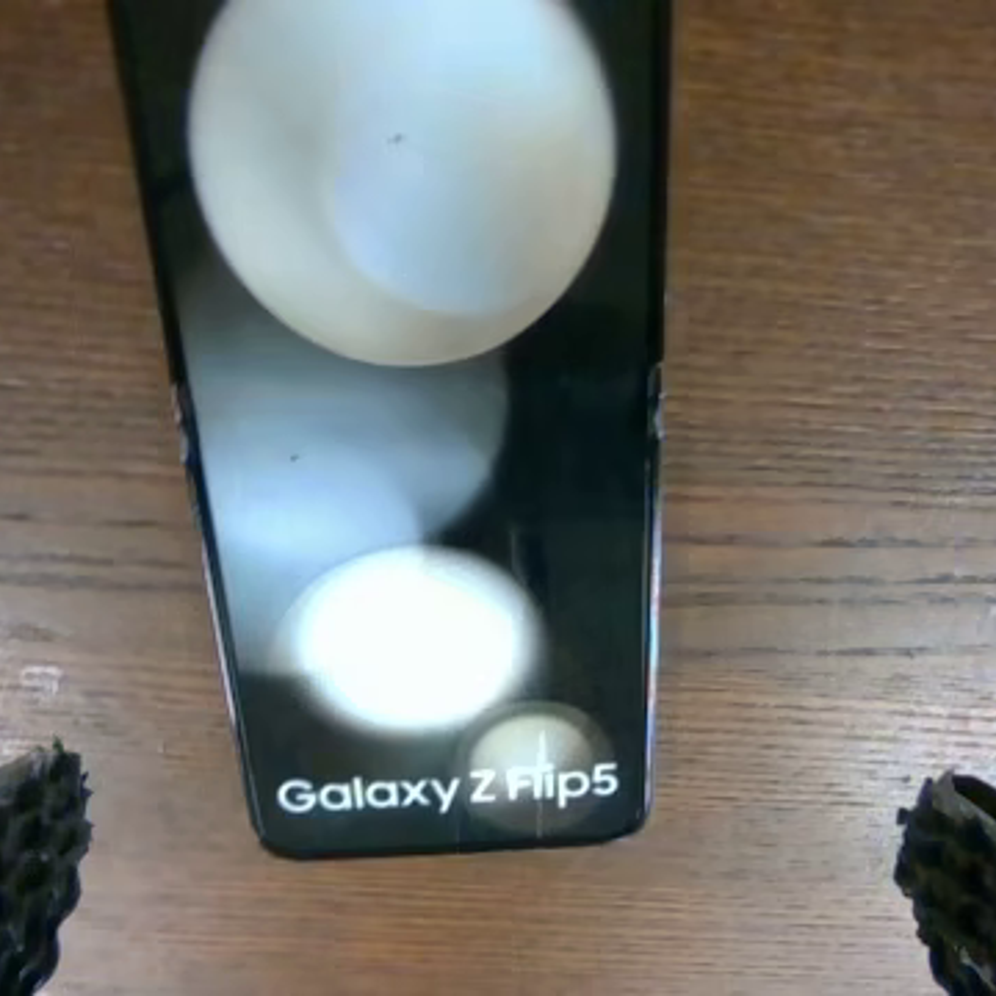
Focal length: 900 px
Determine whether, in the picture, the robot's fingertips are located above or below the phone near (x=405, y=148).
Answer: below
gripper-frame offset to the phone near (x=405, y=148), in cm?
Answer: 1.3 cm left, then 6.2 cm up, then 5.5 cm forward
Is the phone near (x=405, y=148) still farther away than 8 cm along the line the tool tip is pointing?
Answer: no
